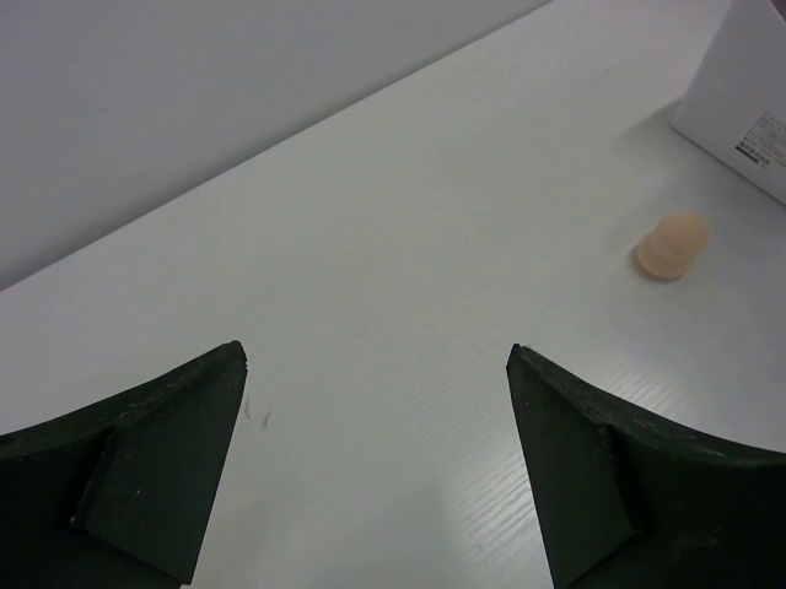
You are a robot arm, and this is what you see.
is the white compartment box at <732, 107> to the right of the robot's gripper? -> yes
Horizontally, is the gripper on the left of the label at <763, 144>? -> yes
